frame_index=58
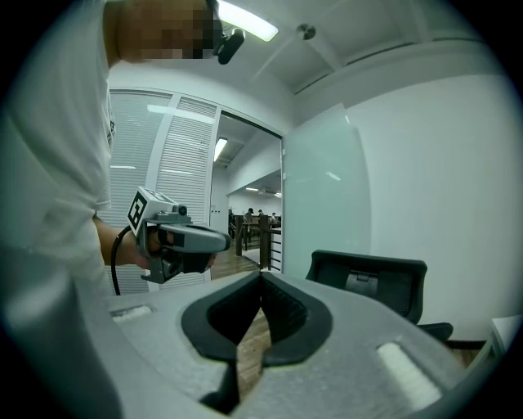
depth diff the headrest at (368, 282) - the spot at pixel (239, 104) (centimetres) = -114.9
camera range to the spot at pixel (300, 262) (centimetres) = 145.5
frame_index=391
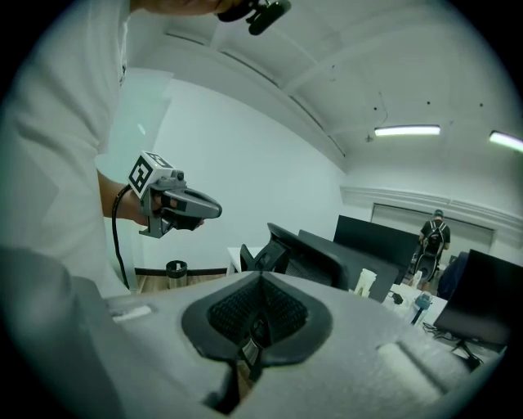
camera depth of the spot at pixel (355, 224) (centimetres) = 87.6
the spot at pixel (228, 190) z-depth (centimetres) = 171.5
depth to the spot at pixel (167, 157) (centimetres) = 122.5
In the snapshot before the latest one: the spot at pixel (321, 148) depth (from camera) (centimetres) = 125.7
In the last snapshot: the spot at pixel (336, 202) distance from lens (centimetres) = 339.9
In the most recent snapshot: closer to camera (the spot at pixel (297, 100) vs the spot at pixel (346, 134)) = spot at pixel (297, 100)
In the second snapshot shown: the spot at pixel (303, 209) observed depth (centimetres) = 260.4
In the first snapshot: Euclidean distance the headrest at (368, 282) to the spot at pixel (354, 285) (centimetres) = 2.9
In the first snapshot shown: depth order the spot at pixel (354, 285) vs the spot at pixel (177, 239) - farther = spot at pixel (354, 285)
